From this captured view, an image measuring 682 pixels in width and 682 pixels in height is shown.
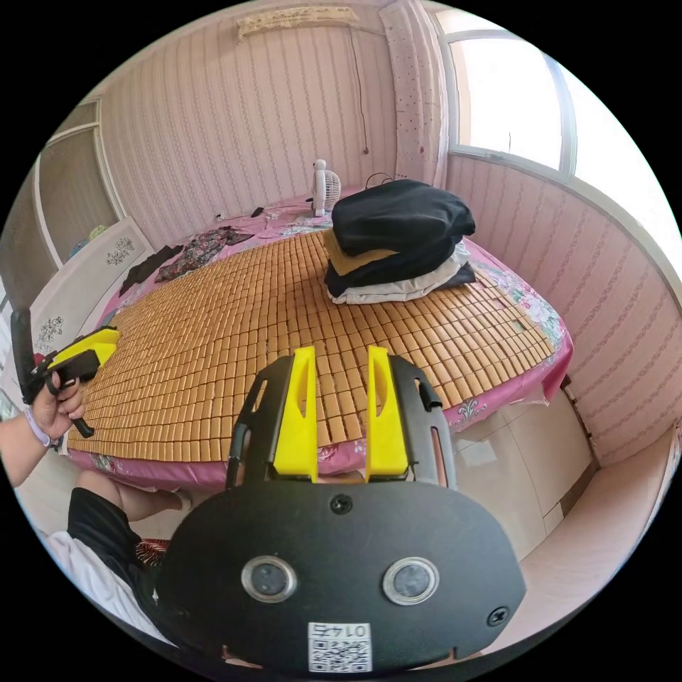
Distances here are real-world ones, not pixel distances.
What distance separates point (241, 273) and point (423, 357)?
0.648m

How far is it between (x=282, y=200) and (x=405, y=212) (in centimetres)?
168.4

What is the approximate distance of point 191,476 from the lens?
10.30 inches

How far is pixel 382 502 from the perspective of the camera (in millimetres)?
44

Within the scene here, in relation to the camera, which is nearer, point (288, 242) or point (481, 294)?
point (481, 294)

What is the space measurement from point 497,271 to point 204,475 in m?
0.905

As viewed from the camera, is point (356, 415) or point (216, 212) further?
point (216, 212)

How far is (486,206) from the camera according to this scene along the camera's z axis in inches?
34.58

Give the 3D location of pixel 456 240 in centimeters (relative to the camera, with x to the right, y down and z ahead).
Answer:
(23.7, -22.1, 33.7)

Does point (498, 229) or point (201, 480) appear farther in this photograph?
point (498, 229)

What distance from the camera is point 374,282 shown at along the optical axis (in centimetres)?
41.3

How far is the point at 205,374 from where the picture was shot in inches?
14.48

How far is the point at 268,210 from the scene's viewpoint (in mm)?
1232

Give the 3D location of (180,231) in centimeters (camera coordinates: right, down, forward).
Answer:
(-156.5, -112.7, 135.4)

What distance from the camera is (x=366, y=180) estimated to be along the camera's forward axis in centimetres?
155.9

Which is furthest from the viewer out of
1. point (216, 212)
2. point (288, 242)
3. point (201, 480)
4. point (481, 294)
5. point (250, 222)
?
point (216, 212)

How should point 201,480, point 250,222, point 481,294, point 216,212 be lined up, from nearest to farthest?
point 201,480, point 481,294, point 250,222, point 216,212

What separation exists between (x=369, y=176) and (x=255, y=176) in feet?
3.533

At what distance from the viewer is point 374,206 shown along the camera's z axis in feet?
1.147

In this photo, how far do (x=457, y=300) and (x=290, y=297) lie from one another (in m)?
0.412

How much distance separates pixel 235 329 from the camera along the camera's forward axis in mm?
443

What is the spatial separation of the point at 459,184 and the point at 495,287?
1.167 metres

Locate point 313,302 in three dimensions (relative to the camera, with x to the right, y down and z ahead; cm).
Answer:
(-6.6, -10.8, 46.5)
